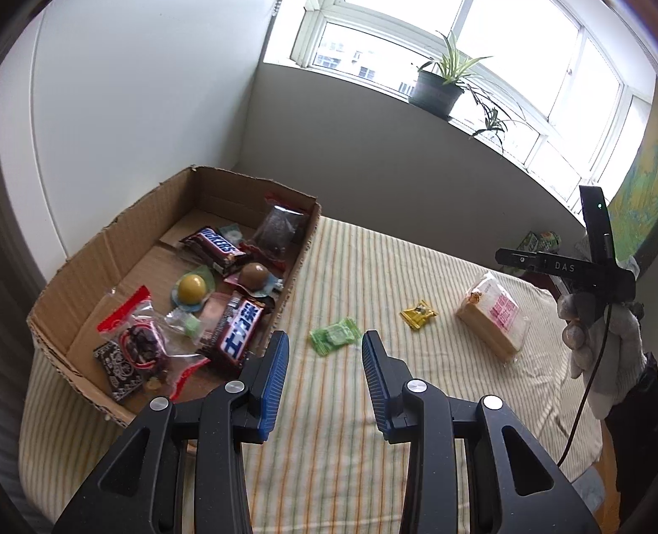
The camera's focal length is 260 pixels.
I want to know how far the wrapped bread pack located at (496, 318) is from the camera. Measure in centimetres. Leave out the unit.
27.0
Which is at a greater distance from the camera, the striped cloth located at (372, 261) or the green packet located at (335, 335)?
striped cloth
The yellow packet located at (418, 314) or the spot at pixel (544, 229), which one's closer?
yellow packet located at (418, 314)
